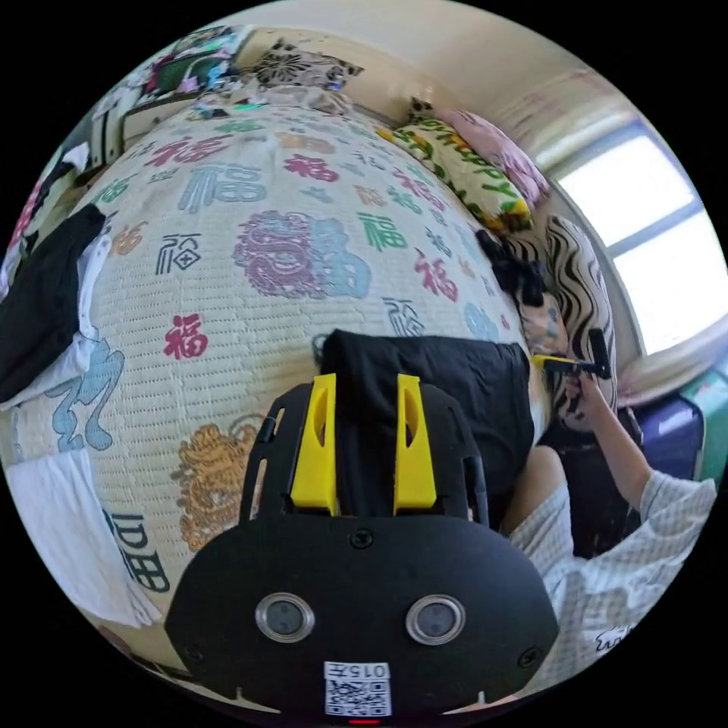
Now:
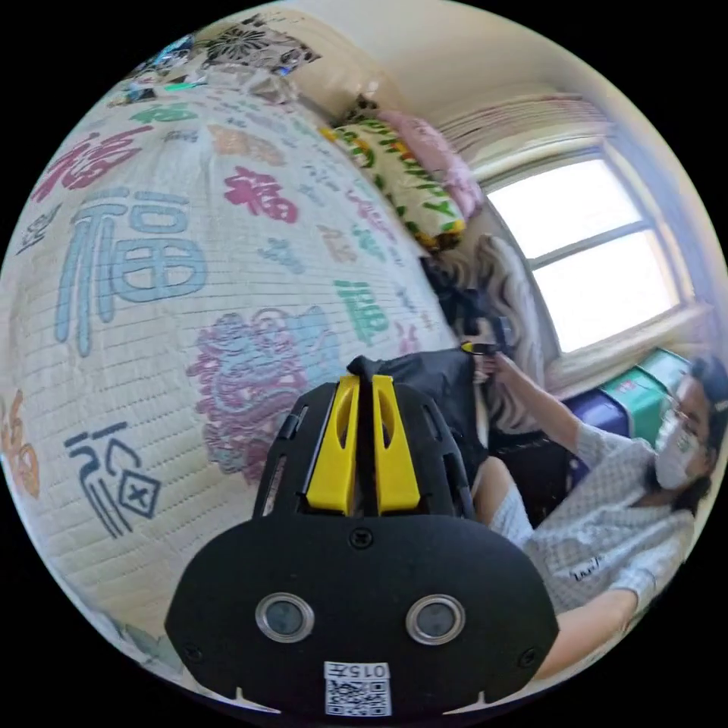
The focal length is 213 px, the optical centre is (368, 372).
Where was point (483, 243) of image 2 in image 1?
[550, 223]
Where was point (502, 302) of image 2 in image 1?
[568, 278]
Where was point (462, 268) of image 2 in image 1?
[531, 249]
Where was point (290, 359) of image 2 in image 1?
[305, 235]
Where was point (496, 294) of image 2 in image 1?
[562, 270]
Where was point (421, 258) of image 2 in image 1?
[478, 231]
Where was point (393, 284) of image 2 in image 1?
[427, 230]
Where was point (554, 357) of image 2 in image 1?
[636, 356]
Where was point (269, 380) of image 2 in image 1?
[286, 239]
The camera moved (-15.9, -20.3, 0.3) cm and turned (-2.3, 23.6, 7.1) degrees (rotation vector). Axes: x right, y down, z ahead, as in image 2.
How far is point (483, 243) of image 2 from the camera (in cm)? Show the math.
Match in image 1: (550, 223)
Lens distortion: too large to triangulate
Depth ~ 105.2 cm
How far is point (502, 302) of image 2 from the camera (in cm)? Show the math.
Match in image 1: (568, 278)
Lens distortion: too large to triangulate
Depth ~ 95.9 cm
